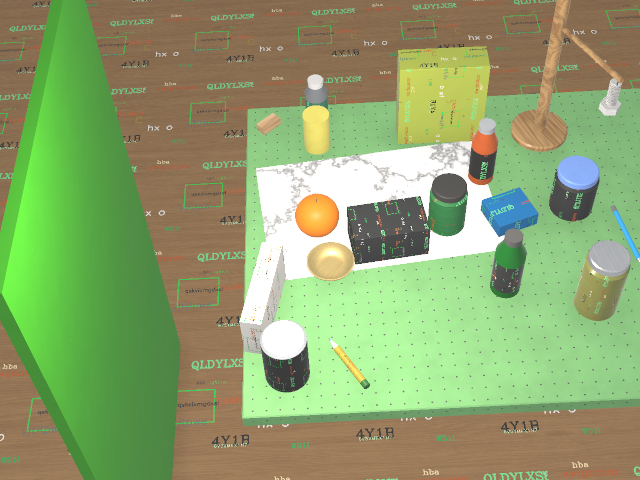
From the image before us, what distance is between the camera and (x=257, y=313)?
1.58 metres

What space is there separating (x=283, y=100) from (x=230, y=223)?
0.56 meters

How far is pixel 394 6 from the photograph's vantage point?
11.867 ft

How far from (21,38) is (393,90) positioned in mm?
1394

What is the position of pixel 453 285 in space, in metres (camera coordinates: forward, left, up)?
(1.710, -0.235, -0.080)

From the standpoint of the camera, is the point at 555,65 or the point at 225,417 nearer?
the point at 555,65

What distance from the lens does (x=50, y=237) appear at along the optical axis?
1.50 meters

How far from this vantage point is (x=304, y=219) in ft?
5.71

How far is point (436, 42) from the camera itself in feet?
11.42

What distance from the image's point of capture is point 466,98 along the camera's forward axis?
183.7 centimetres

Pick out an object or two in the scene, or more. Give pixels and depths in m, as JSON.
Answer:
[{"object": "bolt", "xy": [611, 99], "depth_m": 1.652}, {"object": "box", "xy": [509, 211], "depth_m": 1.771}]

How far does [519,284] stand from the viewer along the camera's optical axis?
1674 millimetres

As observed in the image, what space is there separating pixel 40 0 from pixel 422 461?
2351mm

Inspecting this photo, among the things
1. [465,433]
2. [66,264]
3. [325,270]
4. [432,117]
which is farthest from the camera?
[465,433]

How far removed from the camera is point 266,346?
1.51 metres

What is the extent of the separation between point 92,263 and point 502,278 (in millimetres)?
727

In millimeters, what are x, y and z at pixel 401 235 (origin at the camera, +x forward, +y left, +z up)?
(1701, -143, 8)

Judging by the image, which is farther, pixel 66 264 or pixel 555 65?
pixel 555 65
